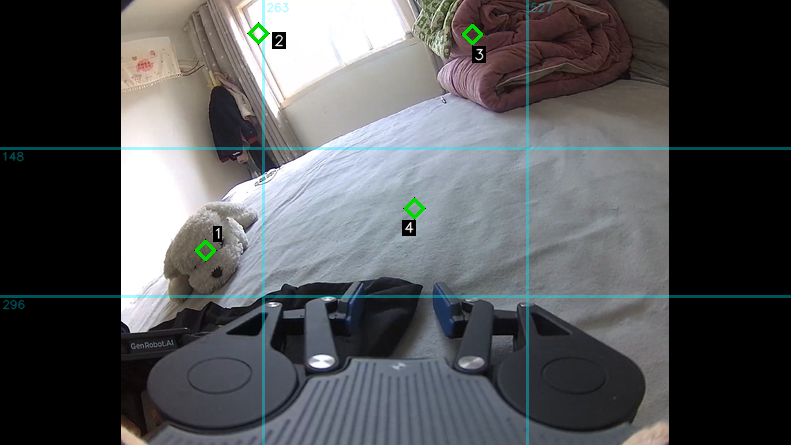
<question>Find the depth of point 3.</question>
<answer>~0.412 m</answer>
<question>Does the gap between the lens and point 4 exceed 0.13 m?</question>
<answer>Yes</answer>
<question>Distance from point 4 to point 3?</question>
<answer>~0.448 m</answer>
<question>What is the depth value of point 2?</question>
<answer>~1.701 m</answer>
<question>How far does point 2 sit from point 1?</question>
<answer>~2.668 m</answer>
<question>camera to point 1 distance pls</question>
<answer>~0.296 m</answer>
